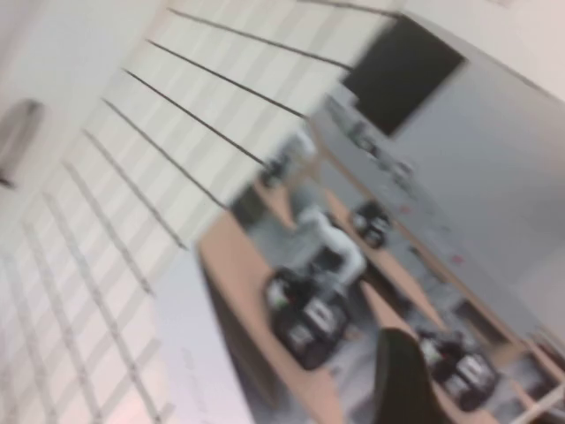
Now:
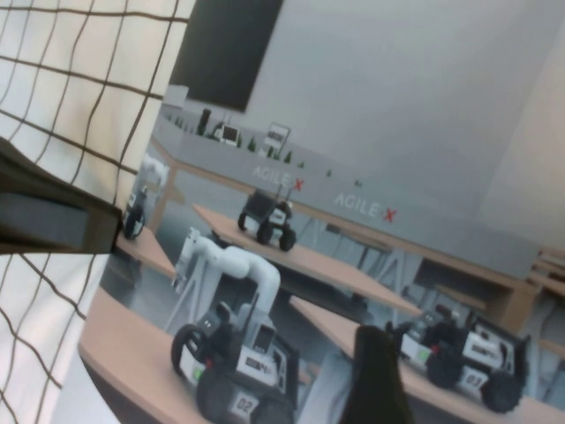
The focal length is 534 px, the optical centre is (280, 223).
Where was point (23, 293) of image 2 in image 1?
[149, 240]
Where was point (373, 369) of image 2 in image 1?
on the gripper
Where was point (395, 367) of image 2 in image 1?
on the gripper
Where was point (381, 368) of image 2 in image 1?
on the gripper
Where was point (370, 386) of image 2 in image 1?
on the gripper
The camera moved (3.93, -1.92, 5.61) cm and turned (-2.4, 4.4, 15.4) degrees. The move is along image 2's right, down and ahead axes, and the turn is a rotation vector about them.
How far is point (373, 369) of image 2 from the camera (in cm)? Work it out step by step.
In image 1: it moves with the camera, so can't triangulate
Depth by eye ~ 9.6 cm
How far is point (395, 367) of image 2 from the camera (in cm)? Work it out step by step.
In image 1: it moves with the camera, so can't triangulate
Depth by eye ~ 9.5 cm
